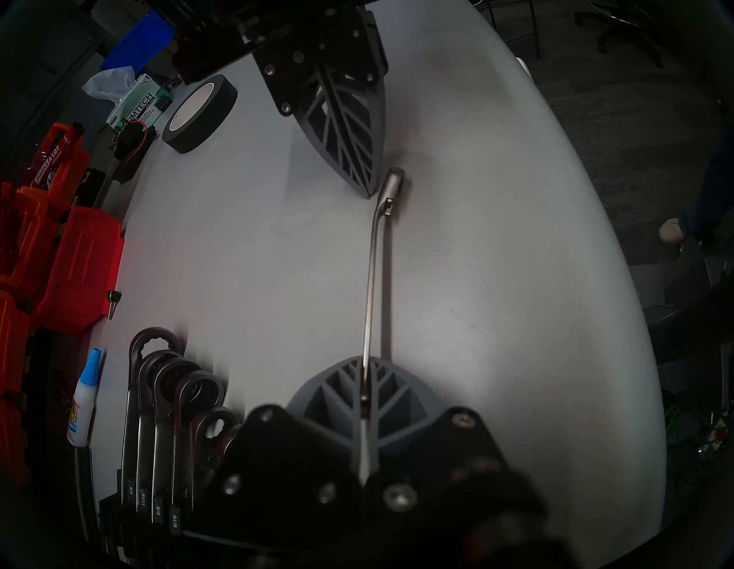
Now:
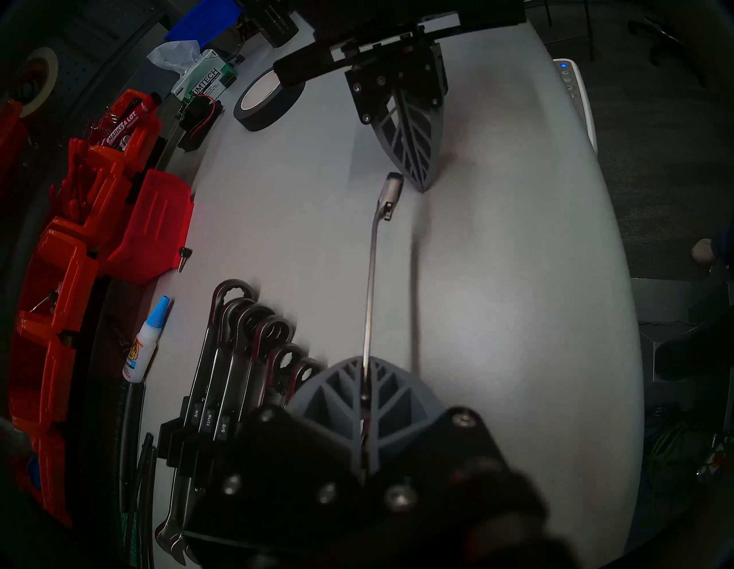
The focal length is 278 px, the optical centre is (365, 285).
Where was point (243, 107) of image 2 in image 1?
[172, 128]
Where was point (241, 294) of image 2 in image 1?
[163, 345]
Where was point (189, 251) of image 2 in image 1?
[118, 295]
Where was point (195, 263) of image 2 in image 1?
[125, 308]
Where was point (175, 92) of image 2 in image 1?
[109, 122]
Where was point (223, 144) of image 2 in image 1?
[154, 171]
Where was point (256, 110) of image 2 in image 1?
[183, 129]
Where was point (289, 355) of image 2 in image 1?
[220, 421]
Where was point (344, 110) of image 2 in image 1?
[276, 118]
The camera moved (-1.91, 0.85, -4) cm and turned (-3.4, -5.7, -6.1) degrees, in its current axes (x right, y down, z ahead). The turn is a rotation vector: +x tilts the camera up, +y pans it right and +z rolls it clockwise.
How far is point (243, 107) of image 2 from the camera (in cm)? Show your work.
Match in image 1: (172, 128)
Lens distortion: too large to triangulate
Depth ≈ 35.2 cm
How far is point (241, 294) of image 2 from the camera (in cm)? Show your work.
Match in image 1: (163, 345)
Lens distortion: too large to triangulate
Depth ≈ 25.7 cm
